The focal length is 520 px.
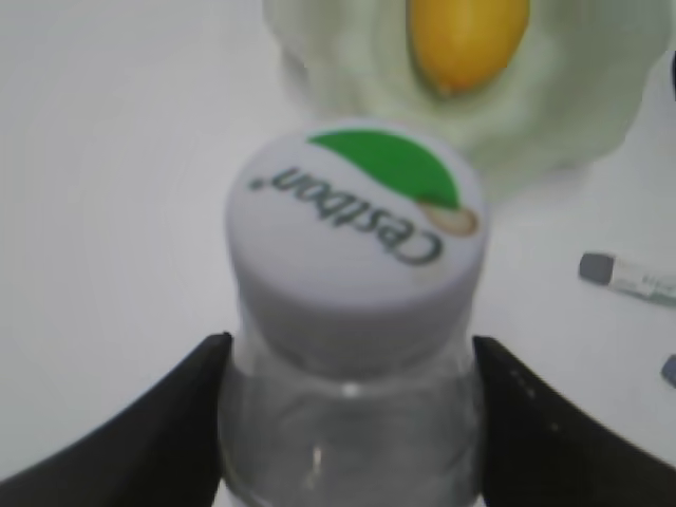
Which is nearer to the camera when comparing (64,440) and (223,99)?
(64,440)

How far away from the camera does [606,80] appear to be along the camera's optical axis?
279 mm

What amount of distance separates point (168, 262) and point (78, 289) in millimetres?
48

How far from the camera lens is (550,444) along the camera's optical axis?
0.077 meters

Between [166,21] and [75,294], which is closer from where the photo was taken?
[75,294]

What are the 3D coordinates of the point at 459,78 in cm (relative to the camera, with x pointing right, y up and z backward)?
(6.6, 8.4, -28.1)

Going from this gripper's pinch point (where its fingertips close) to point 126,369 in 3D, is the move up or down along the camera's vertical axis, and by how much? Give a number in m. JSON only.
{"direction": "down", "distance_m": 0.034}

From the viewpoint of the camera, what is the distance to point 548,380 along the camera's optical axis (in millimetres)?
284

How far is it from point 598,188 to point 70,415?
31.5 centimetres

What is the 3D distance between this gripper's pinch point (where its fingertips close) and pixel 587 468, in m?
0.059

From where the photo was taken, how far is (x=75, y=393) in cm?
26.7

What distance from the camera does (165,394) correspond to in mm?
91

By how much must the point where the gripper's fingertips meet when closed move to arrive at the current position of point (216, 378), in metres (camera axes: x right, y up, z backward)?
(-0.027, 0.007, 0.018)

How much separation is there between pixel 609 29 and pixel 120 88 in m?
0.276

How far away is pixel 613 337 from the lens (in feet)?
0.954

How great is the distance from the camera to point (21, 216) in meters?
0.284

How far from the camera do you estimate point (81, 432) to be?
26.3cm

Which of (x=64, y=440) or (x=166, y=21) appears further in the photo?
(x=166, y=21)

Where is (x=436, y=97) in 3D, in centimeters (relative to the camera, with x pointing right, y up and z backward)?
(5.8, 8.1, -30.9)

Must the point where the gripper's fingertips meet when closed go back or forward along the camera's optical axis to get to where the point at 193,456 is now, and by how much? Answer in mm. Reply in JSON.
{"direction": "back", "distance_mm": 28}

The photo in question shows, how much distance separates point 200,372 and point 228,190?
0.198 meters

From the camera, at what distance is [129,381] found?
270 millimetres

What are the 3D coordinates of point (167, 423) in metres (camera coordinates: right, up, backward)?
(-0.027, -0.029, -0.082)

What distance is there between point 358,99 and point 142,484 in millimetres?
261

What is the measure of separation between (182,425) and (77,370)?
0.712ft
